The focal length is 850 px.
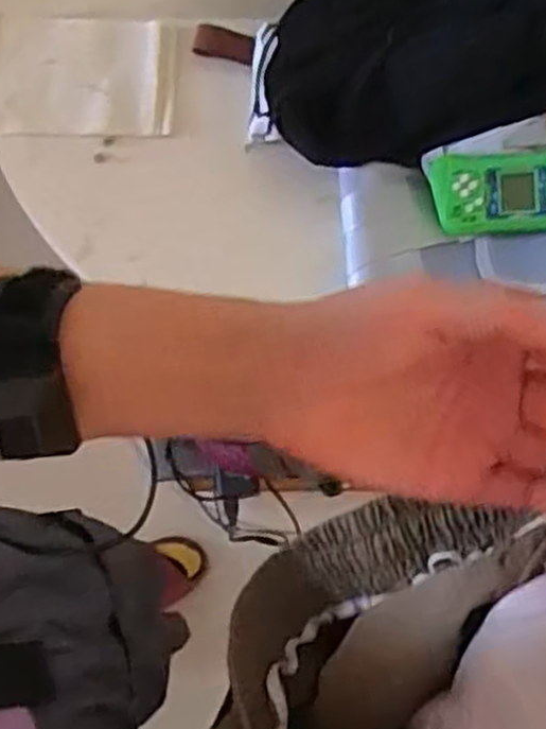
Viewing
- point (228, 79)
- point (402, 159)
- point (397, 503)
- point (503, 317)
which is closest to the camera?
point (503, 317)

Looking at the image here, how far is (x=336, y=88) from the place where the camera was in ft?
2.495

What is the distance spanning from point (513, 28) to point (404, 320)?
54.9 centimetres

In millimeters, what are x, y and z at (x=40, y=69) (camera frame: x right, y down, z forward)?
(-230, -291, 842)

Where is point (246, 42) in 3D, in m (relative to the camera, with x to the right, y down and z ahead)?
(-0.027, -0.319, 0.850)

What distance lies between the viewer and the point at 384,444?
32.6 centimetres

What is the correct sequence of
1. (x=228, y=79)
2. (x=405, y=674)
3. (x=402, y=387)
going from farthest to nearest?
(x=228, y=79) → (x=405, y=674) → (x=402, y=387)

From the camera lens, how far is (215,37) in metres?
0.845

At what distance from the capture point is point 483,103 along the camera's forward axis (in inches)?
29.14

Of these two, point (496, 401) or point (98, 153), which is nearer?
point (496, 401)

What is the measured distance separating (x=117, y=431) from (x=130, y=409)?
1.5 centimetres

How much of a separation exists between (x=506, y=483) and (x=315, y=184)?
1.632ft

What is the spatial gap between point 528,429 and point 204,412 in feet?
0.413

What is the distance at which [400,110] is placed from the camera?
0.753 meters

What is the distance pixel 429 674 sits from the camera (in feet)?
1.239

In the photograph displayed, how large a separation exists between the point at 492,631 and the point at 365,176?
0.517m

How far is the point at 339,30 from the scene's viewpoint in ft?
2.498

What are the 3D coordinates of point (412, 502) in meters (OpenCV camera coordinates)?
(0.071, 0.071, 0.433)

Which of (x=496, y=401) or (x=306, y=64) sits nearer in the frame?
(x=496, y=401)

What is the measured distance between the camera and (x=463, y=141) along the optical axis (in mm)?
744

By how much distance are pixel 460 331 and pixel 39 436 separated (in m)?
0.160

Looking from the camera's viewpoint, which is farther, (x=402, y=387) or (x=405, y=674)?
(x=405, y=674)

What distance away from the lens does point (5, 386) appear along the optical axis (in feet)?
1.070
